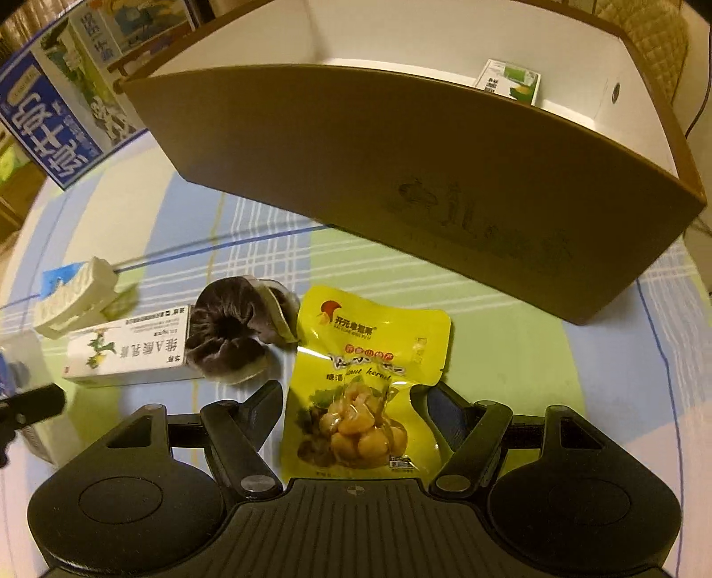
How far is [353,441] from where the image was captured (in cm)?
13.0

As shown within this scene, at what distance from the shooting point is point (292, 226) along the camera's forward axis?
8.94 inches

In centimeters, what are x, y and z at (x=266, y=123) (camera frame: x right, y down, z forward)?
(-4.6, -9.5, 14.9)

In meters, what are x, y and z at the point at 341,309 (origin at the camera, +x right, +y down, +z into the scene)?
(-0.007, 0.001, 0.157)

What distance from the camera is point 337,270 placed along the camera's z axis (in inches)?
8.18

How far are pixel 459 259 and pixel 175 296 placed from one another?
0.638 feet

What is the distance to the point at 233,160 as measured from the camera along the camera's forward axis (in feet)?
0.652

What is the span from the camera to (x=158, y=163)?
0.292m

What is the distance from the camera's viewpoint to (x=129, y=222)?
0.261m

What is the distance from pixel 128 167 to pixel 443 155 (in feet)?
1.223

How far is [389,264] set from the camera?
0.204 meters

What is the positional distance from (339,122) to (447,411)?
0.406ft

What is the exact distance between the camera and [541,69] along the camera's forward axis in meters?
0.226

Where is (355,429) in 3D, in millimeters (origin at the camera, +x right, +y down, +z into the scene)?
(0, 49, 130)

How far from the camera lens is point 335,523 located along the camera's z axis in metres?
0.047

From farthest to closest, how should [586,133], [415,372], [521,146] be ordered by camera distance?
[415,372]
[521,146]
[586,133]

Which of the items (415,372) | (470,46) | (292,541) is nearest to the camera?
(292,541)

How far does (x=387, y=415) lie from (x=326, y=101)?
0.134 meters

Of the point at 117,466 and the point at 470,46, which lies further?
the point at 470,46

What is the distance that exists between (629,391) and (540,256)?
10.7cm

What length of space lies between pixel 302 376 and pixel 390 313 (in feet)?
0.169

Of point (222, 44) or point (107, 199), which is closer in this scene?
point (222, 44)

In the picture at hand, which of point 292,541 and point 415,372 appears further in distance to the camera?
point 415,372
